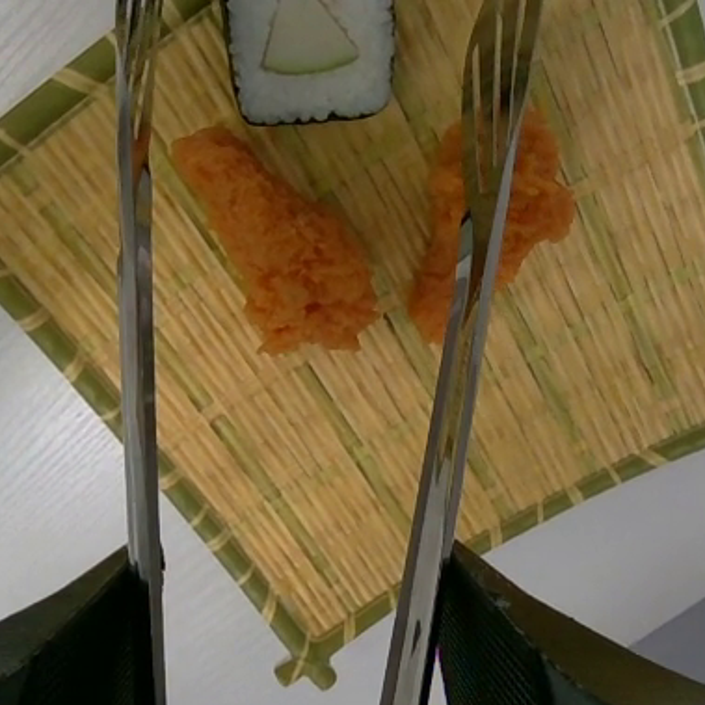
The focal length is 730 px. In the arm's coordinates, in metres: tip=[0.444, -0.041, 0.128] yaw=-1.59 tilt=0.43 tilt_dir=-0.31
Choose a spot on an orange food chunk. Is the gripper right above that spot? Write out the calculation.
Orange food chunk: pixel (298, 259)
Where the gripper would land: (253, 374)
Offset right in the picture ≈ 0.010 m
Offset up in the picture ≈ 0.044 m
Picture right, in the arm's axes = (cos(yaw), sin(yaw)) = (cos(-1.59), sin(-1.59)) = (-0.019, -1.000)
Picture up, in the arm's axes = (-sin(yaw), cos(yaw)) = (1.000, -0.019)
Move = offset right × picture right + offset up × picture up = 0.010 × (-0.019, -1.000) + 0.044 × (1.000, -0.019) = (0.044, -0.011) m
Target = tip + move = (0.444, -0.041) + (0.044, -0.011) = (0.488, -0.052) m
Length of the move = √(0.044² + (-0.011)²) = 0.045 m
Lined up (within 0.02 m)? 0.045 ≥ 0.02, so no
